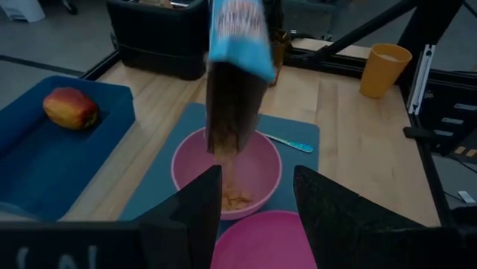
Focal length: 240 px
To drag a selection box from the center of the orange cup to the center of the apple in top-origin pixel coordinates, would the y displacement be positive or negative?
Positive.
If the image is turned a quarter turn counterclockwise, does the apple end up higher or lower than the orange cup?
Lower.
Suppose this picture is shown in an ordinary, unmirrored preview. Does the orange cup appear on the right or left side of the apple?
Right.
